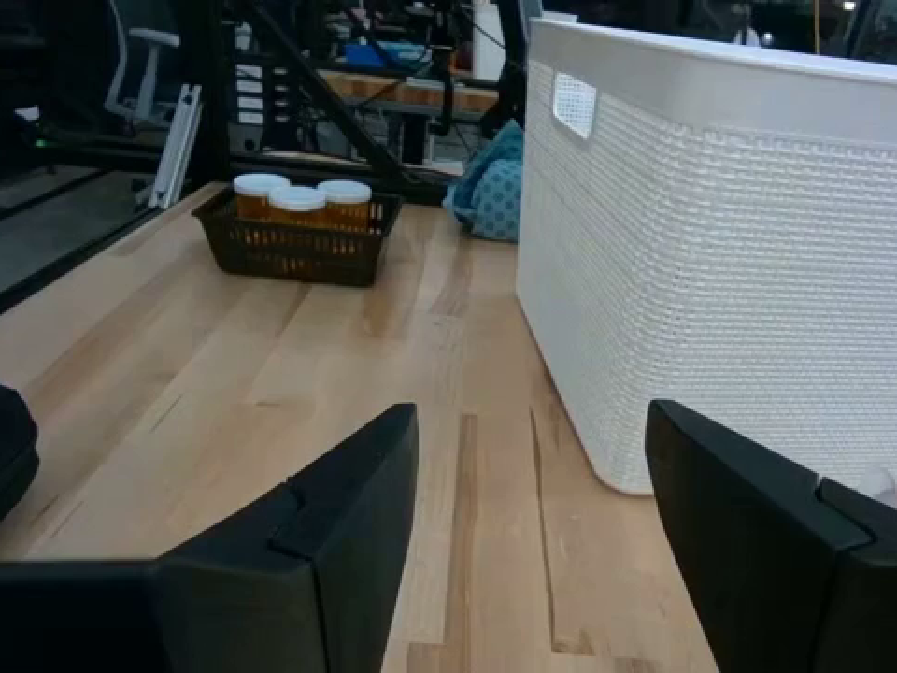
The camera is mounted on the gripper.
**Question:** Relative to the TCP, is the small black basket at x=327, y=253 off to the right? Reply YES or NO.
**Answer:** NO

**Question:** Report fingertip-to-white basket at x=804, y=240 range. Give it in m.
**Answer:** 0.193 m

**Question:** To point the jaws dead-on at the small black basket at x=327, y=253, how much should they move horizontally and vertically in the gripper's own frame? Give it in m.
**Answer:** left: 0.138 m / down: 0.053 m

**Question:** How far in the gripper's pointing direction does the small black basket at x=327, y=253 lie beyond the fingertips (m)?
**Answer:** 0.381 m

